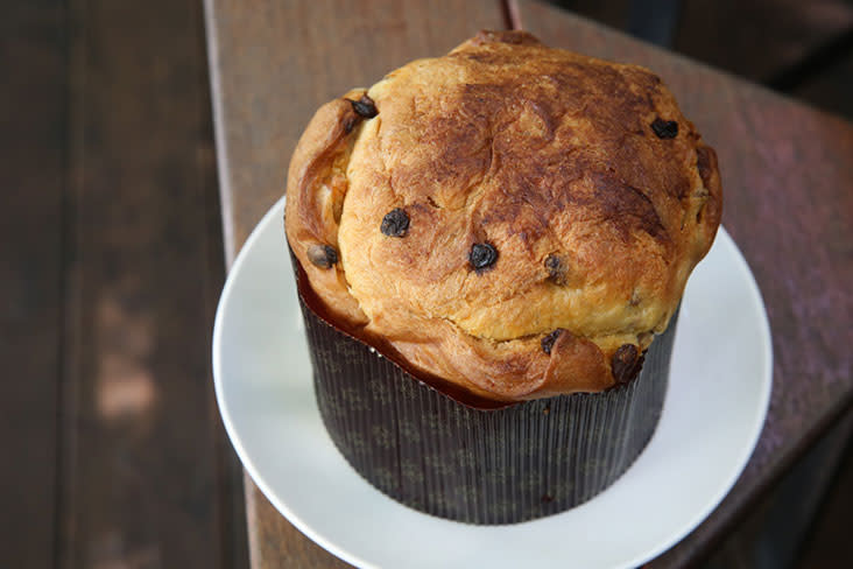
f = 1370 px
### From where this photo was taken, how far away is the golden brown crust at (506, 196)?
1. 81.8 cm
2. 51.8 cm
2

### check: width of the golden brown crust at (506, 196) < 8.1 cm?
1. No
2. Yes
1

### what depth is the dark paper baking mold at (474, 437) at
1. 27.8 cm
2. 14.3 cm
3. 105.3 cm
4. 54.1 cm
4

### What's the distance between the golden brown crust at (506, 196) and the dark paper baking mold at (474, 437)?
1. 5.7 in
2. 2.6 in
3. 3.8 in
3

